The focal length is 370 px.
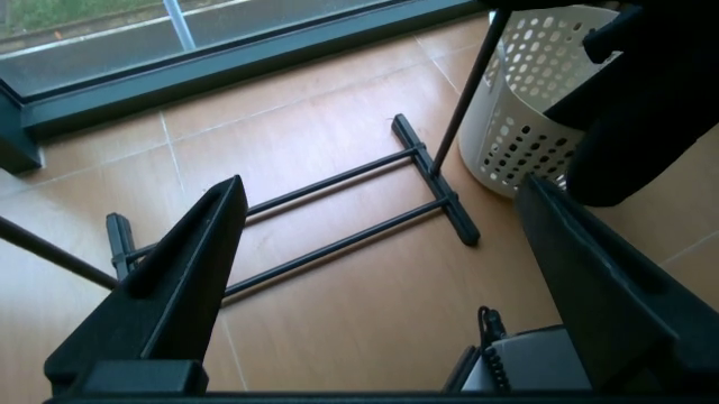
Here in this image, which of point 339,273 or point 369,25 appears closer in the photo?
point 339,273

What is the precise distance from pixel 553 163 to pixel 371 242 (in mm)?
451

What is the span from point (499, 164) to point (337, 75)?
61.9 cm

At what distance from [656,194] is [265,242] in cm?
110.9

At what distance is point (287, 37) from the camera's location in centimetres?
117.4

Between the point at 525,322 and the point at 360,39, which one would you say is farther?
the point at 360,39

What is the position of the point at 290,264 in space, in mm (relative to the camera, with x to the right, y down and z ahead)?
(-153, 146, 868)

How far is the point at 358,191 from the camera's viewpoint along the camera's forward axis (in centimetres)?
99.5

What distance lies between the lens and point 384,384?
760mm

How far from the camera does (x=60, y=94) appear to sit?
1029 mm

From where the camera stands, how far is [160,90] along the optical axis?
106.5 centimetres

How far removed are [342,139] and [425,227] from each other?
0.360 metres

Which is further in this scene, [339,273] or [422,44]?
[422,44]

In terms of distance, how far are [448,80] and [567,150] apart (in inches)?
23.63

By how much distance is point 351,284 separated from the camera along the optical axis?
2.856 ft

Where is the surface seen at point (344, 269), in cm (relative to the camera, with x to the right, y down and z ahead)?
(-2.6, 16.3, 88.7)

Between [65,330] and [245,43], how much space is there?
90.7cm

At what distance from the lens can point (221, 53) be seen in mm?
1130

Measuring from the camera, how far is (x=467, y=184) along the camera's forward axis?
1036mm

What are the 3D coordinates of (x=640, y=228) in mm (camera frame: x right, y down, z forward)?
(776, 70, 977)

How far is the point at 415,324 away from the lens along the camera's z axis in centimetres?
82.8
